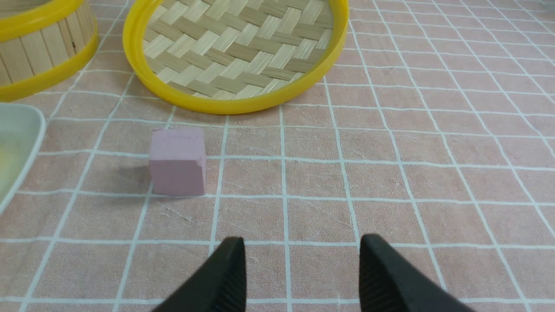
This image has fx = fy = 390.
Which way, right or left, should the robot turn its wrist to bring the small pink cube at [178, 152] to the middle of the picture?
left
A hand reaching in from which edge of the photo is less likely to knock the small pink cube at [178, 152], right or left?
right
